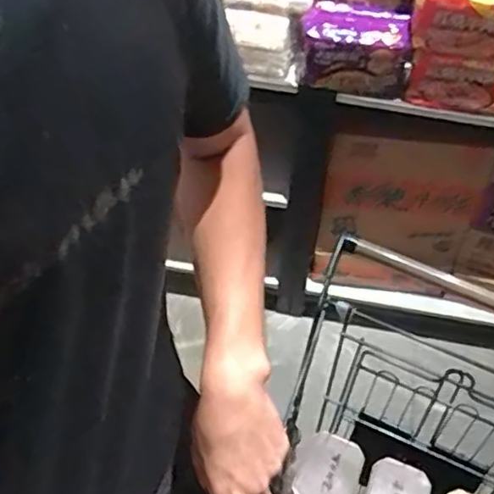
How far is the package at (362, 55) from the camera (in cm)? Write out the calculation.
Edge pixels: (303, 49), (411, 49)
True span ≈ 21.1 cm
Apparent span = 411 − 303 = 108 px
Focal length ≈ 600 px
Depth = focal length × true span / apparent span = 600 × 21.1 / 108 = 117.2 cm
